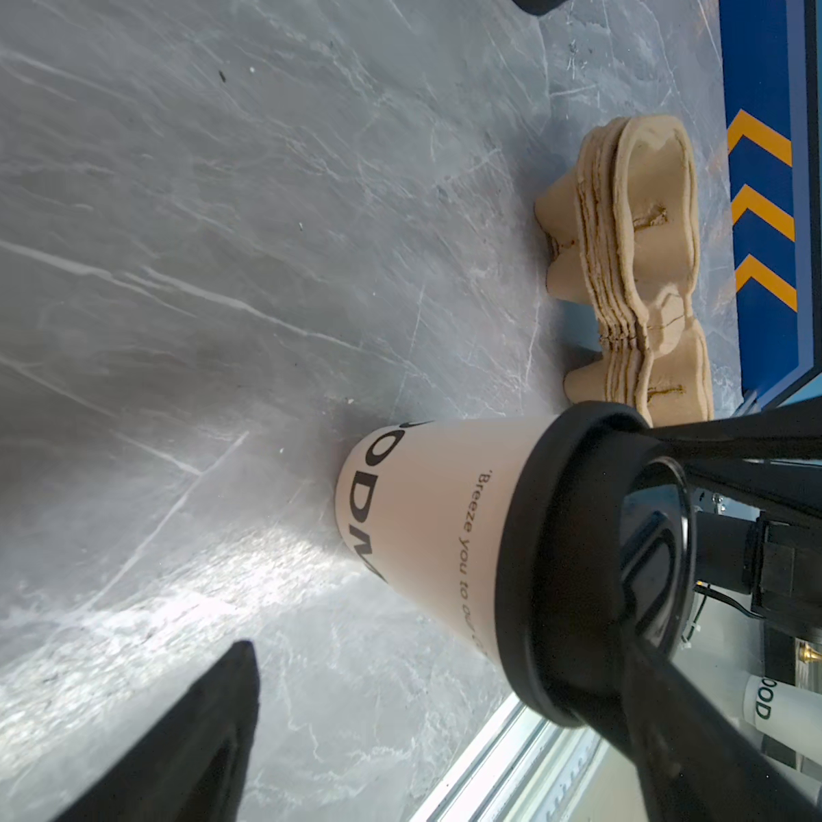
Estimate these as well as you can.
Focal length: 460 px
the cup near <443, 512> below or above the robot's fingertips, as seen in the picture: above
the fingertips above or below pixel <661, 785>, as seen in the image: above
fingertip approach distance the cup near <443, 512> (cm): 4.8
